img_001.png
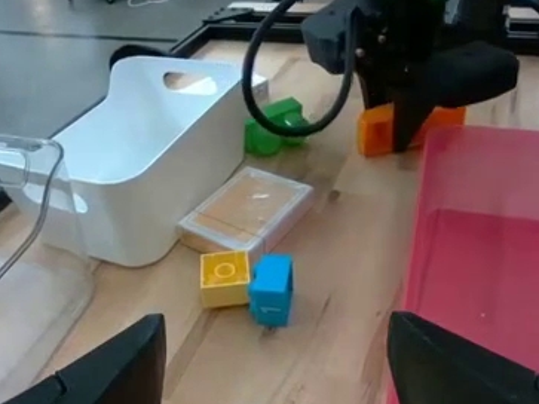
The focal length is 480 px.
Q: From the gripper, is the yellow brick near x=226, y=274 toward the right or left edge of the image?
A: Left.
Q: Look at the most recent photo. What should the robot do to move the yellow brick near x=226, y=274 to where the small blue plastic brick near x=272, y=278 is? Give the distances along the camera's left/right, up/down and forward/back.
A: Right: 2.8 cm, down: 0.1 cm, back: 2.4 cm.
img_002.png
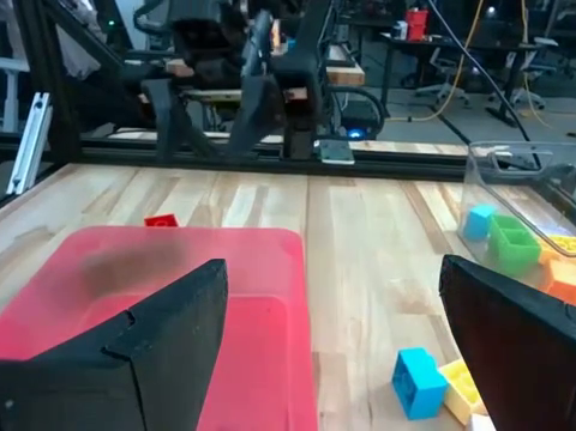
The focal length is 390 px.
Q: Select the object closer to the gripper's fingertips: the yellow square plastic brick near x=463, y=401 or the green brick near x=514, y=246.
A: The yellow square plastic brick.
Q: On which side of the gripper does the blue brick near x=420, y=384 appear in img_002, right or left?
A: Right.
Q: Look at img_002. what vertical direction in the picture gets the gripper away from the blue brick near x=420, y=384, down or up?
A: Up.
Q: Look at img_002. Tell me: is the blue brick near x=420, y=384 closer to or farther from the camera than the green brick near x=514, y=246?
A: Closer.
